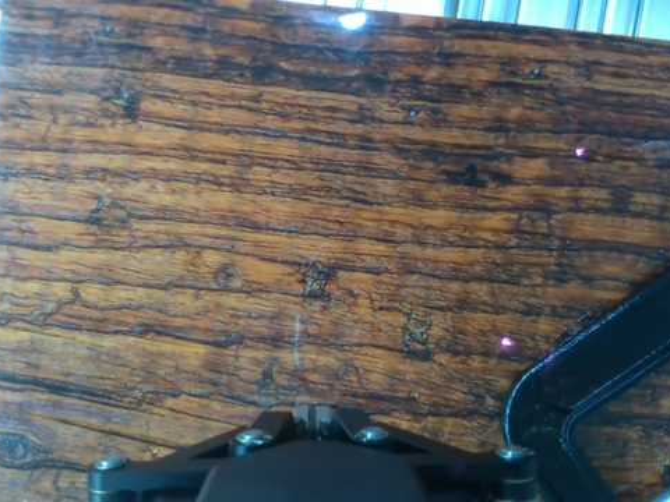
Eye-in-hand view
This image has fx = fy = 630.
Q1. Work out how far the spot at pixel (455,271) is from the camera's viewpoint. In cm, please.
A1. 42.3

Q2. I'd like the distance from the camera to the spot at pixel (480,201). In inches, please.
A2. 16.6

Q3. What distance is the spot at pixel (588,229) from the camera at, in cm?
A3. 42.2

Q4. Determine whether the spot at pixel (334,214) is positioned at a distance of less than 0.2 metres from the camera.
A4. No

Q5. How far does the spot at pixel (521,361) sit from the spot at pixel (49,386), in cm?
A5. 31.9

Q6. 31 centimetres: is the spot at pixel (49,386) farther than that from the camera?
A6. Yes

